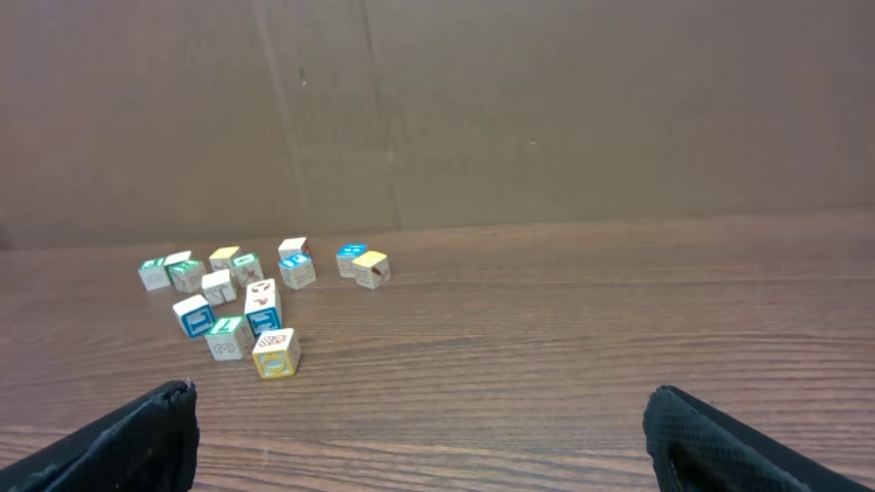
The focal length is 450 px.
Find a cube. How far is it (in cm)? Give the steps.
Position in the image: (229, 336)
Endpoints: (228, 317), (231, 358)
Apparent size = √((231 − 228)² + (358 − 317)²) = 41 px
Actual size ≈ 3.9 cm
Distance = focal length × actual size ÷ apparent size = 450 × 3.9 ÷ 41 = 42.8 cm
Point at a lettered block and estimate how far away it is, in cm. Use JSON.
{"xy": [295, 267], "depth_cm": 52.2}
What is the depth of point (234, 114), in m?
0.622
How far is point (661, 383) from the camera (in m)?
0.329
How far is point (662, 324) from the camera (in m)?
0.390
